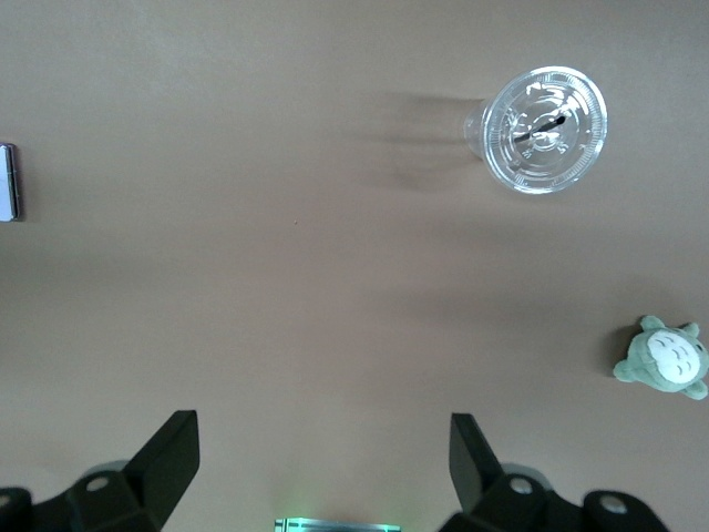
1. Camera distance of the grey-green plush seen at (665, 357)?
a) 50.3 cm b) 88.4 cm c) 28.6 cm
a)
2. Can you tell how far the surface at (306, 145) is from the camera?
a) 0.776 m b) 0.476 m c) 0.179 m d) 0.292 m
b)
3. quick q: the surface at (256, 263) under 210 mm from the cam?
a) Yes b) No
b)
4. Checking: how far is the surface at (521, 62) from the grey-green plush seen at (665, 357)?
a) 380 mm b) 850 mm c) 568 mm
a)
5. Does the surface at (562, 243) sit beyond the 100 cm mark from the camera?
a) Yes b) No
b)
